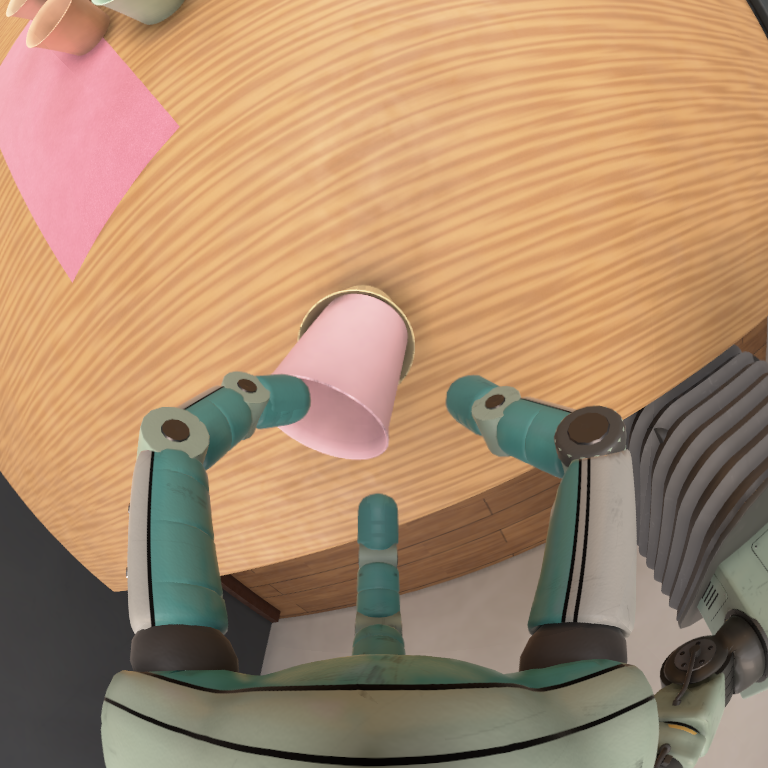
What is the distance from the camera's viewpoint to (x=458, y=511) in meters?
1.453

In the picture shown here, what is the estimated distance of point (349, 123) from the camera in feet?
0.808

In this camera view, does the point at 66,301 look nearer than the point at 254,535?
Yes

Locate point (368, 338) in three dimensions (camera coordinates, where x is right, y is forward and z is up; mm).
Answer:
(-9, 203, 27)

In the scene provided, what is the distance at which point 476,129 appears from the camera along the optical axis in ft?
0.808

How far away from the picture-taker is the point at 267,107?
23.5 cm

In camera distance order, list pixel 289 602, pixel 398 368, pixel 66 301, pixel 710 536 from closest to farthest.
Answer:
pixel 398 368
pixel 710 536
pixel 66 301
pixel 289 602

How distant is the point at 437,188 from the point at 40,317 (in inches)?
21.79

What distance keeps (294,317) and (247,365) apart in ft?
0.252

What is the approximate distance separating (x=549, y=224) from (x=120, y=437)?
60.3cm

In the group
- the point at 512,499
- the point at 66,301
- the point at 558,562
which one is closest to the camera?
the point at 558,562

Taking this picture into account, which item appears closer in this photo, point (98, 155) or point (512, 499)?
point (98, 155)

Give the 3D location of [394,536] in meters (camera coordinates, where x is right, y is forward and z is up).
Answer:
(0.005, 0.138, -0.066)

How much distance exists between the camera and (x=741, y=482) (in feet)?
0.754

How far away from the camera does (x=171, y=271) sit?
0.989 feet

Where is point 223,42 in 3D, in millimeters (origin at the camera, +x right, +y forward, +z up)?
(-162, 195, 344)

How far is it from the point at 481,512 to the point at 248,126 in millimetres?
1582

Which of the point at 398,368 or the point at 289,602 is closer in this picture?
the point at 398,368

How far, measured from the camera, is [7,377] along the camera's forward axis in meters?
0.354

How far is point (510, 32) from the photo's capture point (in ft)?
0.633

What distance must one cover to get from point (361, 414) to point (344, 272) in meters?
0.141

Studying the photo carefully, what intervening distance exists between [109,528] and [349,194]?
0.734 m

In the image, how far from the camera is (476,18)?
7.41 inches
